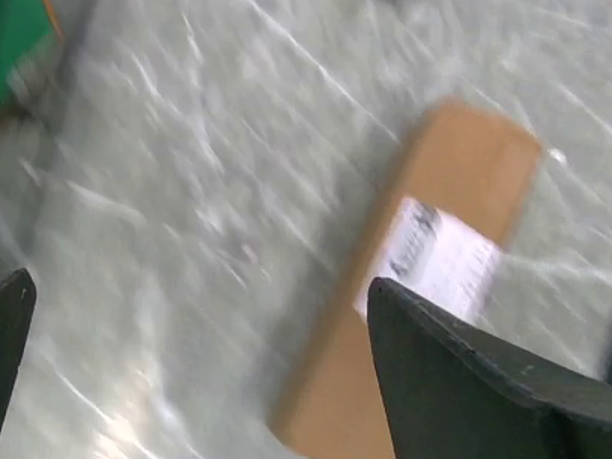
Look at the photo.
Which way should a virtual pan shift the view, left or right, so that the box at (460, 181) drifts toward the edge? left
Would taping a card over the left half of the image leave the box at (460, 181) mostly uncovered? yes
